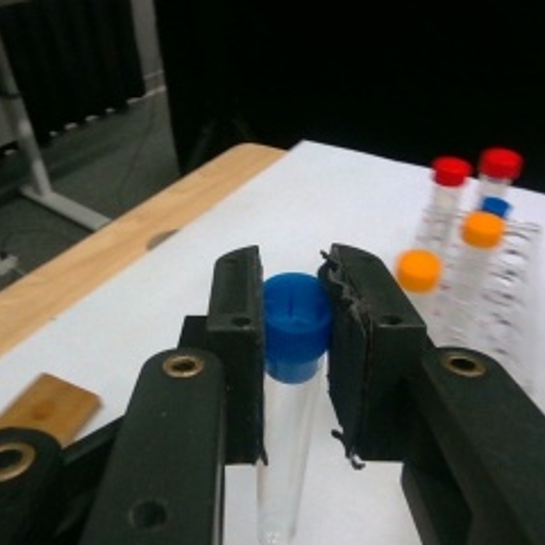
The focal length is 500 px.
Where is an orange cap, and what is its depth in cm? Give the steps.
Location: (418, 264)
Edges: (417, 250), (417, 291)
Size in pixels = 291 − 250 = 41 px
Actual size ≈ 2.0 cm
Distance from the camera = focal length × actual size / size in pixels = 500 × 2.0 / 41 = 24.4 cm
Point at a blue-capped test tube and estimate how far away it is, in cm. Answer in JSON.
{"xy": [296, 300], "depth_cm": 9.3}
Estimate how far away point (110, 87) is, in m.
2.381
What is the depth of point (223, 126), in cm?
154.9
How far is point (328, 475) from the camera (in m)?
0.280
